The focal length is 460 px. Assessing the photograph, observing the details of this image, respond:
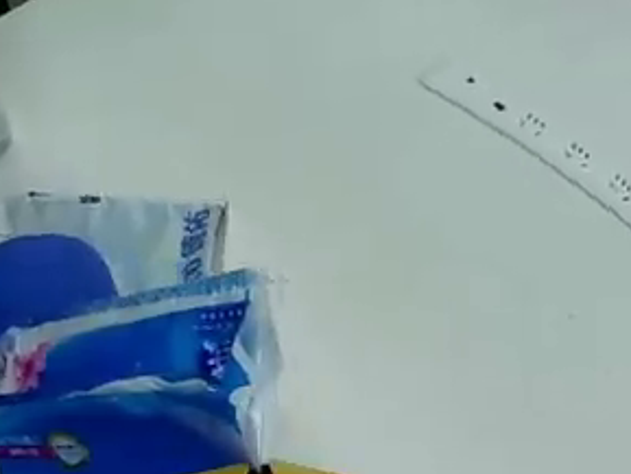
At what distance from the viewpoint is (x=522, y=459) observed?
0.180 meters

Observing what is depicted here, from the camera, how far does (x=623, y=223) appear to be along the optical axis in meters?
0.269

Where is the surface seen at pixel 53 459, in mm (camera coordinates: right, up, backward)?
(-85, -75, -122)

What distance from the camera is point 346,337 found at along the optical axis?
0.212 metres

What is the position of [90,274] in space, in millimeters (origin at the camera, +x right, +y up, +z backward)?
(-111, -18, -209)

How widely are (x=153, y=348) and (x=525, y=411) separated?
171 millimetres

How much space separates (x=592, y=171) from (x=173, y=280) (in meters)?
0.293

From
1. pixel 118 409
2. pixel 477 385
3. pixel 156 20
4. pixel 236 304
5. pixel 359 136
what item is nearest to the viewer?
pixel 118 409

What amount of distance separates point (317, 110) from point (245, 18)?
0.148 meters

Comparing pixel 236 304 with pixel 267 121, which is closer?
pixel 236 304

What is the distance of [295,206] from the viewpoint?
256 mm

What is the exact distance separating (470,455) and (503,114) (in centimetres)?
24.2

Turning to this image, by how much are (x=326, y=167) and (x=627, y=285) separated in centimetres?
20.6

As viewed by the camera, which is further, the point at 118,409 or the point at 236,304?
the point at 236,304

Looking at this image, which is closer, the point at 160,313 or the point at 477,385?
the point at 160,313

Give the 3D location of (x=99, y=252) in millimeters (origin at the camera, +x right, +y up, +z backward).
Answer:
(-109, -7, -216)

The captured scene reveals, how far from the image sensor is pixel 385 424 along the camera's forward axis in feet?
0.619

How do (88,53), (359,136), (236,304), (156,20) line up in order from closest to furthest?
(236,304)
(359,136)
(88,53)
(156,20)

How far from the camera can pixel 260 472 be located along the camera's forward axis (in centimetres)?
10.1

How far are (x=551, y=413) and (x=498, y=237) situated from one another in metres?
0.104

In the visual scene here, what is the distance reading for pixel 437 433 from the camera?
0.187m

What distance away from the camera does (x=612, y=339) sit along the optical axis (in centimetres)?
21.8

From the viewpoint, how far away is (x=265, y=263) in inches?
9.17
